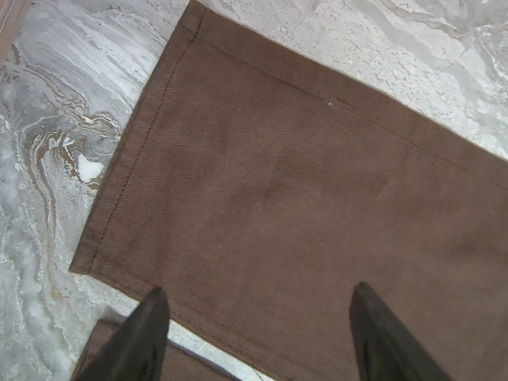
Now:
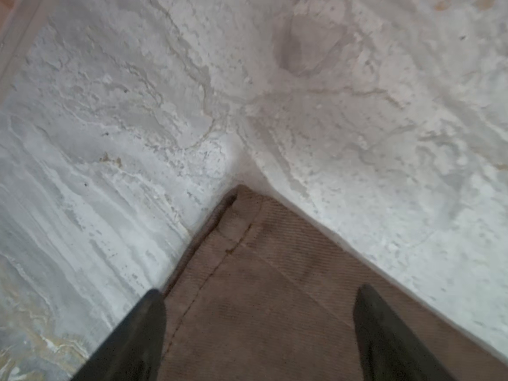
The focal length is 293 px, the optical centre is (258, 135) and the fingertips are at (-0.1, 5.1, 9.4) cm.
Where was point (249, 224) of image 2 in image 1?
[200, 20]
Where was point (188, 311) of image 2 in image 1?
[171, 78]
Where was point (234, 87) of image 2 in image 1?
out of view
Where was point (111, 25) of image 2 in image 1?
out of view
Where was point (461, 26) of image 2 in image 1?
out of view
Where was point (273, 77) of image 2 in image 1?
out of view
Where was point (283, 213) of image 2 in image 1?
[220, 17]
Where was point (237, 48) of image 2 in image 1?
out of view
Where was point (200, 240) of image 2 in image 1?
[173, 37]
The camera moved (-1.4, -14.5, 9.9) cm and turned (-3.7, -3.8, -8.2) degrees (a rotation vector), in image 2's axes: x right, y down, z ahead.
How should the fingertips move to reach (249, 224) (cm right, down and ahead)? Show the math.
Match in image 1: (200, 20)
Lens distortion: small, but non-square pixels can throw off triangulation
Depth ≈ 14.0 cm
Right of the camera ≈ -0.5 cm
Down from the camera ≈ 4.0 cm
From the fingertips = (right, down, depth) - fingertips = (-0.5, 4.0, 14.0) - (-0.1, 5.1, 9.4) = (-0.4, -1.1, 4.6) cm
If I closed now, would that point be between the fingertips? no
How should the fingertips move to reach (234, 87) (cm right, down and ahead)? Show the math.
Match in image 1: out of view, so can't triangulate
Depth ≈ 15.0 cm
Right of the camera ≈ -1.2 cm
Down from the camera ≈ -2.3 cm
From the fingertips = (right, down, depth) - fingertips = (-1.2, -2.3, 15.0) - (-0.1, 5.1, 9.4) = (-1.1, -7.4, 5.6) cm
If I closed now, would that point be between the fingertips? no
